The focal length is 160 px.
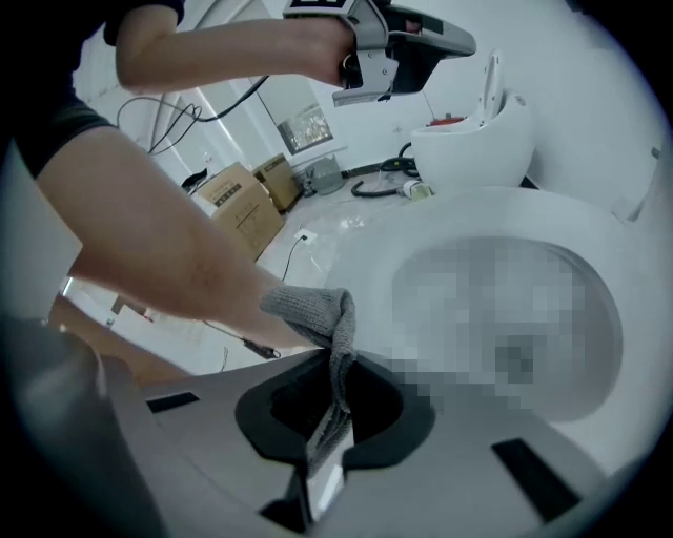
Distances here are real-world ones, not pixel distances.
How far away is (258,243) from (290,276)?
1.712ft

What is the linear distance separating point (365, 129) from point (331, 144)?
0.397 m

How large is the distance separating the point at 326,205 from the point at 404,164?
2.585 feet

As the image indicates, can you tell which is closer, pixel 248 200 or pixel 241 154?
pixel 248 200

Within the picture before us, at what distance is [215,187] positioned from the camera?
853mm

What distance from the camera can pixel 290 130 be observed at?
5.132 feet

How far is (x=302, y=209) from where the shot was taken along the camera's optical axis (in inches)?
60.18

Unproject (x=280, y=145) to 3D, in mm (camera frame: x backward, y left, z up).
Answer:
(-1685, 766, 1626)

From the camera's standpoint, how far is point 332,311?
106 mm

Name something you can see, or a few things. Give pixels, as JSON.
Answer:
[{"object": "grey knitted cloth", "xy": [312, 310]}]

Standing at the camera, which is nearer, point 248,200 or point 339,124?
point 248,200

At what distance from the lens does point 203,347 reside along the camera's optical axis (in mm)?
793

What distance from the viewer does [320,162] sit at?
4.658 ft

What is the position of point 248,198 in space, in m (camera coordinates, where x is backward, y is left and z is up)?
(-1.056, 0.688, 0.554)

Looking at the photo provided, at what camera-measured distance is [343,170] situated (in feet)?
5.364

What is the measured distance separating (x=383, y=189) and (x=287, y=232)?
0.876 metres

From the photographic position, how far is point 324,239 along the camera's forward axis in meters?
1.036

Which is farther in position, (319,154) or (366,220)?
(319,154)
